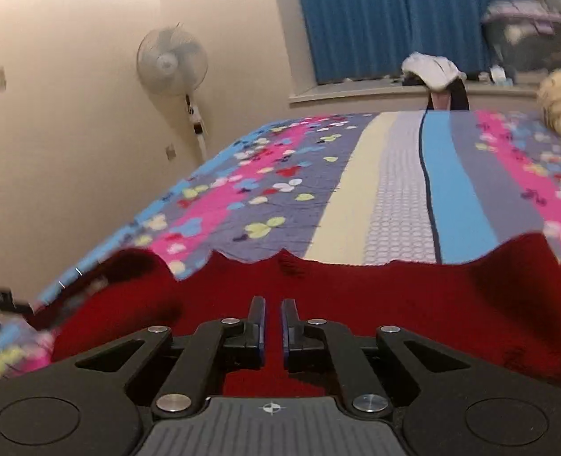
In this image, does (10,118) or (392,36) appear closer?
(10,118)

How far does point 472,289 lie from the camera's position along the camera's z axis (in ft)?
1.08

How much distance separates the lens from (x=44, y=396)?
49 millimetres

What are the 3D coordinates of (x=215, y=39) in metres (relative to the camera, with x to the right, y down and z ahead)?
(-0.400, -1.183, 1.846)

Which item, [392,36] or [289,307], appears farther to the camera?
[392,36]

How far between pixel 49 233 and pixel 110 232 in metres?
0.39

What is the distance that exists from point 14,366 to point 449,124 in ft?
4.46

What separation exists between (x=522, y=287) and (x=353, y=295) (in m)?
0.19

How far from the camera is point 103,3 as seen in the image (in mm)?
1385

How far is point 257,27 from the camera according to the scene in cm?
176.0

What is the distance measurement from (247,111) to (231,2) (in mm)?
728

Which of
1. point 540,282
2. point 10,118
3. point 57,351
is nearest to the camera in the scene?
point 540,282

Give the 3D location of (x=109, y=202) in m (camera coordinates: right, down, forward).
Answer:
(-0.904, -0.137, 1.615)

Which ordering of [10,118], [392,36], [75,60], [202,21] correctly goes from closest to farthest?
[10,118] < [75,60] < [202,21] < [392,36]

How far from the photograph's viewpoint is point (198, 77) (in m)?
1.76

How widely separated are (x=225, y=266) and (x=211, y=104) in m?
1.84

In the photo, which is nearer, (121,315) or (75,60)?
(121,315)

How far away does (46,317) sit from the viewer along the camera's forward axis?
41.4 cm

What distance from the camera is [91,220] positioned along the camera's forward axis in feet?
4.89

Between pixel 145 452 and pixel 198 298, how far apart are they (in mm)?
385

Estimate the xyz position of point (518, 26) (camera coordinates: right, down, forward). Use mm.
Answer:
(1381, -1153, 1298)

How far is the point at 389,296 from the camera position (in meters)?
0.35

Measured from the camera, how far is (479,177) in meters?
0.64
